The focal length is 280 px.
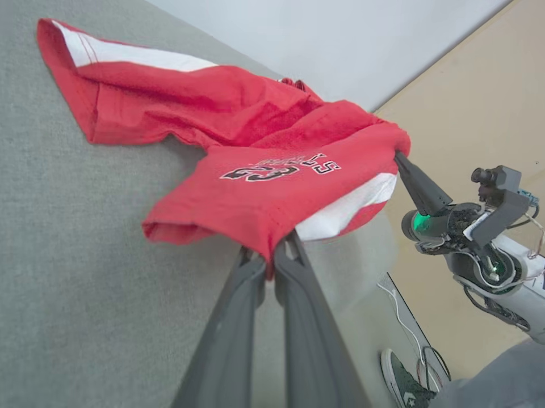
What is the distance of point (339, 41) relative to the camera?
2.722ft

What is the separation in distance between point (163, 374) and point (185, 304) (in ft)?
0.164

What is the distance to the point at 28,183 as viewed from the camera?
0.161 m

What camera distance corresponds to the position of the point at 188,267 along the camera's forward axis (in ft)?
0.731

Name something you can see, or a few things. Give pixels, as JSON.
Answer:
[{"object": "garment", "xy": [222, 131]}]

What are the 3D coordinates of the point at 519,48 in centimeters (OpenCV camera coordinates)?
(77.6, -49.1, 84.1)

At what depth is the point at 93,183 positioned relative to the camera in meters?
0.193

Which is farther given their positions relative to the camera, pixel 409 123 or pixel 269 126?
pixel 409 123

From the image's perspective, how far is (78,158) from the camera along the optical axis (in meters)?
0.193

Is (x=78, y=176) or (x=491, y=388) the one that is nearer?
(x=78, y=176)

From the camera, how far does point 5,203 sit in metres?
0.148

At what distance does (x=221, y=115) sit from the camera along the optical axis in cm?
27.1

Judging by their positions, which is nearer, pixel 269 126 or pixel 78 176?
pixel 78 176

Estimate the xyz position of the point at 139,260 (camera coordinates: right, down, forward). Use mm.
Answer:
(-97, 42, 195)

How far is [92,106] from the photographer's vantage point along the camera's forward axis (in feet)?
0.703

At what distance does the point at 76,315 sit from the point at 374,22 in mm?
1009

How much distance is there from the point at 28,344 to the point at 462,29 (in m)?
1.389

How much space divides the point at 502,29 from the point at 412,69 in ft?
1.019
